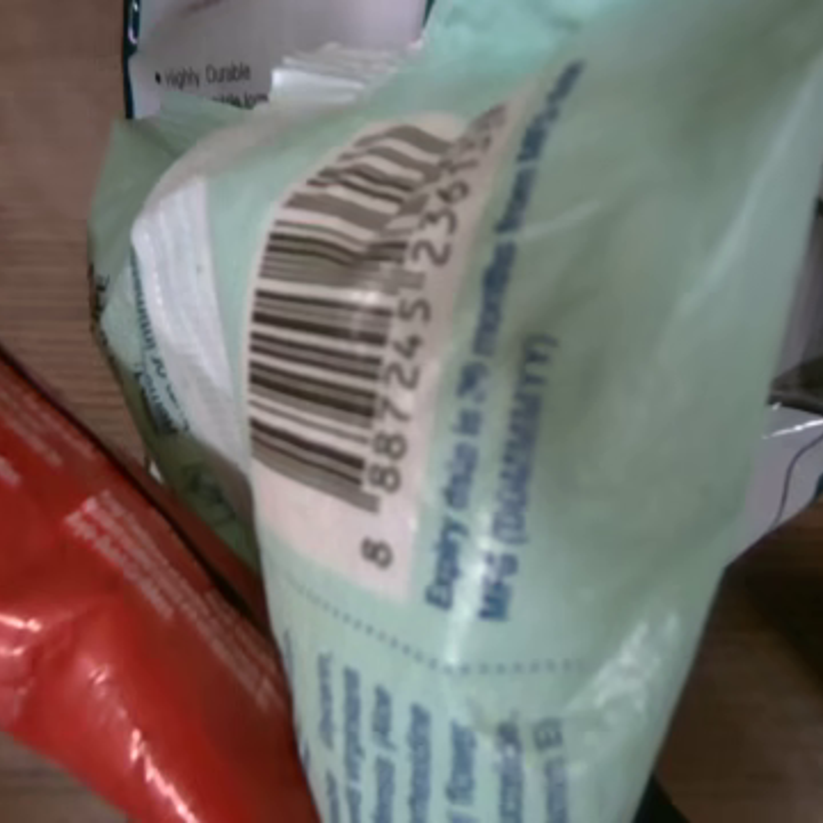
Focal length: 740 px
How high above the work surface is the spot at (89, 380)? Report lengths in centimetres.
0.0 cm
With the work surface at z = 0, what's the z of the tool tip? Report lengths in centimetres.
6.8 cm
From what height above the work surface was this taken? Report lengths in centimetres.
15.4 cm
